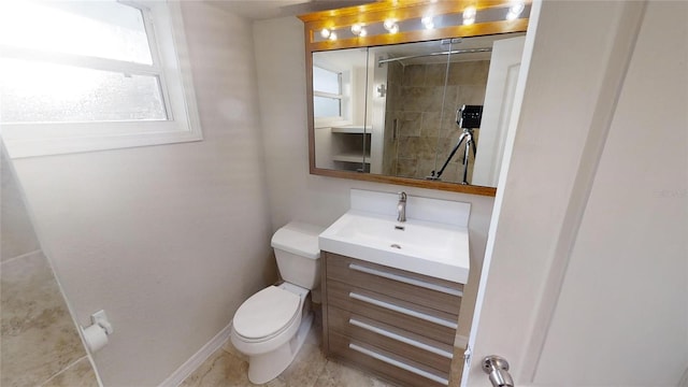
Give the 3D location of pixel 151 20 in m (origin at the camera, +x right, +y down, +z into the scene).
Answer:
(-0.93, -0.83, 1.21)

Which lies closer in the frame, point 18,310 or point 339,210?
point 18,310

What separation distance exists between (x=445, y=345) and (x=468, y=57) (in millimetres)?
1357

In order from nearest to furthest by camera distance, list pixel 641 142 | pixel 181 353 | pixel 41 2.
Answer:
pixel 641 142 → pixel 41 2 → pixel 181 353

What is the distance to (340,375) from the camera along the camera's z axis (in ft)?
4.79

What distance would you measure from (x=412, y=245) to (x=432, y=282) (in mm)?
287

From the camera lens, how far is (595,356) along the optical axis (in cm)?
46

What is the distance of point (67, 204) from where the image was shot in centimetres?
93

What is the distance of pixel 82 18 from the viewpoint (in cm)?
100

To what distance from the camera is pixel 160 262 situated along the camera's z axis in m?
1.26

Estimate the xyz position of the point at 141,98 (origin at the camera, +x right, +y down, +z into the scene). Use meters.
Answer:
(-0.99, -0.47, 1.23)

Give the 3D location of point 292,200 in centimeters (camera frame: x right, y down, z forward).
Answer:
(-38, 5, 185)

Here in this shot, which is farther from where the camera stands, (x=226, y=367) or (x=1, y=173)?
(x=226, y=367)

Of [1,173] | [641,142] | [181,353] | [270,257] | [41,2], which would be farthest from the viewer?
[270,257]

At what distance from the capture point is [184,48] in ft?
4.06

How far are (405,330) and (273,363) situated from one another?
0.82 metres

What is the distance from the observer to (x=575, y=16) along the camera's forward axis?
1.11 feet

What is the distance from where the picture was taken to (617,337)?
1.44 ft

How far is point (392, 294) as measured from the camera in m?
1.20

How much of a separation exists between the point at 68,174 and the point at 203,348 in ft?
3.97

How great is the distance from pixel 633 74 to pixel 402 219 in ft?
3.88

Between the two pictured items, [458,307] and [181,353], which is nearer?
[458,307]

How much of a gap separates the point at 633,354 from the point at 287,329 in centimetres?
131
